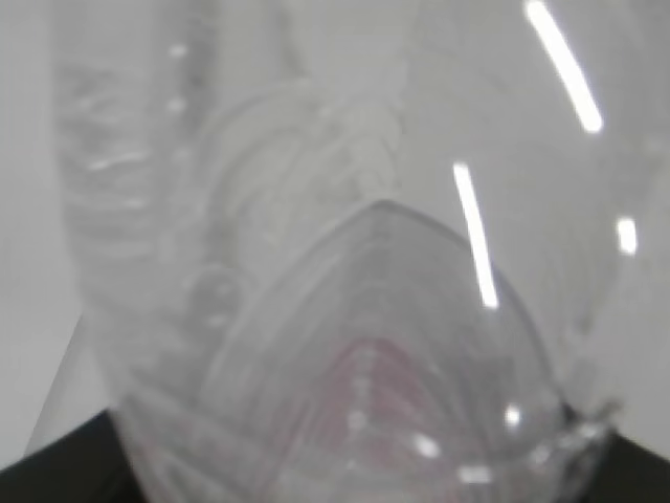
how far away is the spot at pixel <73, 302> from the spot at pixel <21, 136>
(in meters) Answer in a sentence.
Going straight from the spot at pixel <21, 136> to the spot at pixel <73, 302> covers 0.144m.
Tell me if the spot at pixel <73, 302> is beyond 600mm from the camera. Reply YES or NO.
NO
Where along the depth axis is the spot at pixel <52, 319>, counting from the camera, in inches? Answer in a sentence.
From where the picture was taken, the spot at pixel <52, 319> is about 15.0in away.
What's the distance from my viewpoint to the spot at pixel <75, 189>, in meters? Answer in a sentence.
The spot at pixel <75, 189> sits 0.408m from the camera.
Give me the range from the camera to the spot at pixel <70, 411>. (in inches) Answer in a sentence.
The distance between the lens and the spot at pixel <70, 411> is 14.1in.
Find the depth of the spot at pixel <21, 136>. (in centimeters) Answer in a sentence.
In camera coordinates, the spot at pixel <21, 136> has a depth of 41.5cm.
